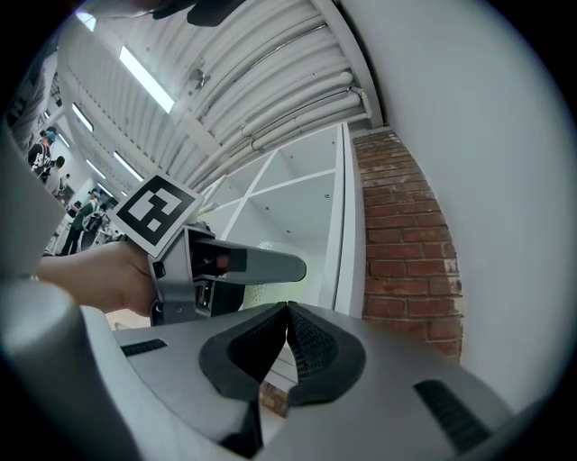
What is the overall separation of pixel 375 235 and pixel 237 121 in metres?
1.79

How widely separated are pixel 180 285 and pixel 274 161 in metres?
0.52

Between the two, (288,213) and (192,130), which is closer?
(288,213)

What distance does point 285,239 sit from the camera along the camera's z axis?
51.9cm

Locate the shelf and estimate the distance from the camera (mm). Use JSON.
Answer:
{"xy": [302, 203], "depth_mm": 339}

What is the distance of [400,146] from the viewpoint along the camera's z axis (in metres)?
0.61

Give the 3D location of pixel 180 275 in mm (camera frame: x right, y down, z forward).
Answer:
(-76, 32, 79)

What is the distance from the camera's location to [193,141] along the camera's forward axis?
1587 millimetres

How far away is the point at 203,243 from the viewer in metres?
0.10

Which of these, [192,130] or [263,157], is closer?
[263,157]

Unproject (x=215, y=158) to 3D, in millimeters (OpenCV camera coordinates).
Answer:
(-837, -842, 1344)

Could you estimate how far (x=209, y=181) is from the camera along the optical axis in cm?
171.6

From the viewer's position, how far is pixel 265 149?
1.19 metres

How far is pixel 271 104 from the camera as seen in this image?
1072 mm

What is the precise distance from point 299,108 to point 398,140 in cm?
75.1

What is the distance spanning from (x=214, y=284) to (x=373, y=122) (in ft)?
4.69

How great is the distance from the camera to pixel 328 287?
138 mm

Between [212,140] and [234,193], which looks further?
[212,140]
